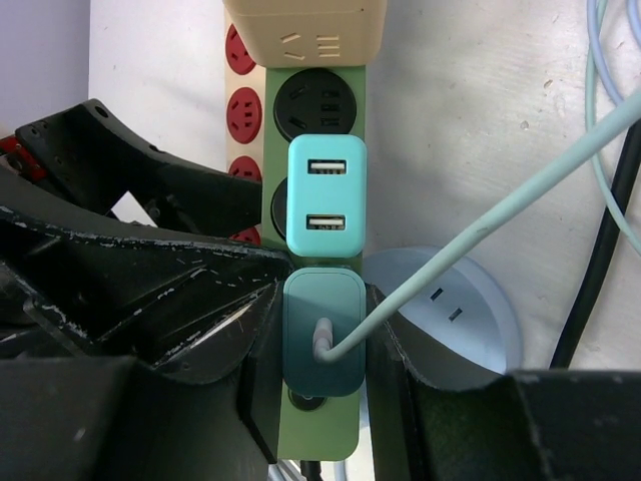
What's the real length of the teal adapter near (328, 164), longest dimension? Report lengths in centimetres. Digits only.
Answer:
3.9
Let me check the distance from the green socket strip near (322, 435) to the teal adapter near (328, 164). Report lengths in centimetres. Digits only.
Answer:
11.8
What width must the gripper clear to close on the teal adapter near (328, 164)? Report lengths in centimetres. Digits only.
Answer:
2.5
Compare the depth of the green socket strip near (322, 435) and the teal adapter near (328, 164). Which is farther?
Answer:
green socket strip
